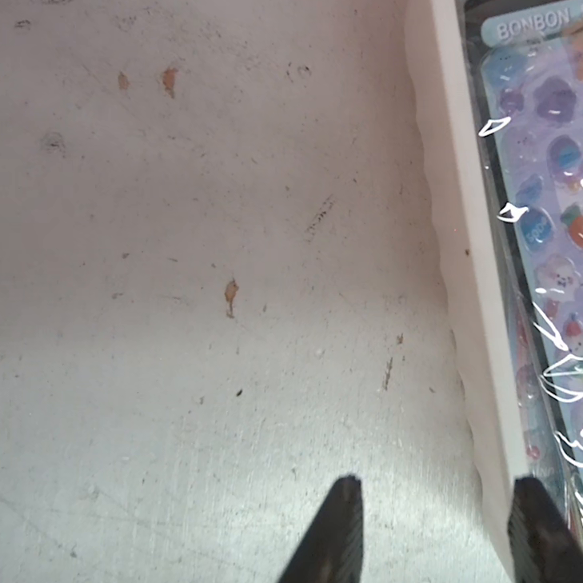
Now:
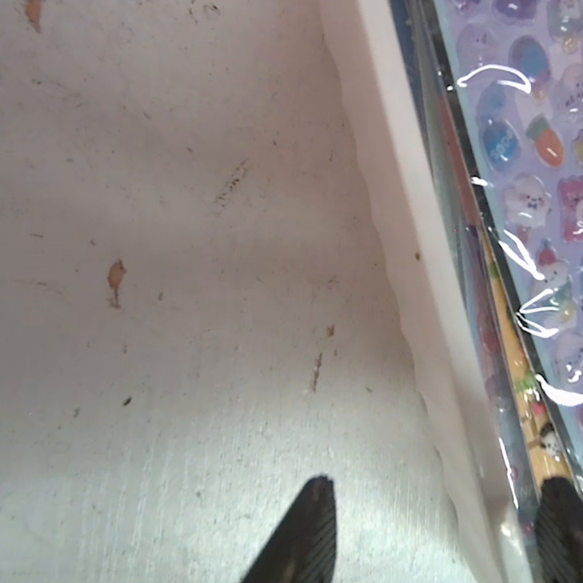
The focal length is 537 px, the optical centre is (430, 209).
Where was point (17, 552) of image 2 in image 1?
[159, 507]
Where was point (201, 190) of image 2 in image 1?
[296, 221]
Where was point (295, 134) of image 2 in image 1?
[371, 173]
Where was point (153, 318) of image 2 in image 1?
[259, 326]
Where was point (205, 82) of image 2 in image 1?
[299, 132]
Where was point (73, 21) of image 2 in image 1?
[198, 87]
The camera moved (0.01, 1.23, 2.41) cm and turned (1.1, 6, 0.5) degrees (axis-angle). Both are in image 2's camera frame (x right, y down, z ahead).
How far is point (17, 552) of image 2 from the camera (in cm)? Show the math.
Match in image 1: (159, 507)
Lens distortion: small, but non-square pixels can throw off triangulation
Depth: about 12.4 cm
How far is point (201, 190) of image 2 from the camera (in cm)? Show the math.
Match in image 1: (296, 221)
Lens distortion: small
With the camera's turn undone = (296, 221) rotated by (-1.1, -6, -0.5) degrees = (234, 233)
Parallax in y = 233 - 190 = 43 px
Pixels from centre = 233 - 209 = 24 px
Depth = (focal length * move down - pixels from centre * move ahead) / parallax = (537 * 1.23 - 24 * 2.41) / 43 = (660.51 - 57.84) / 43 = 602.67 / 43 = 14.0 cm
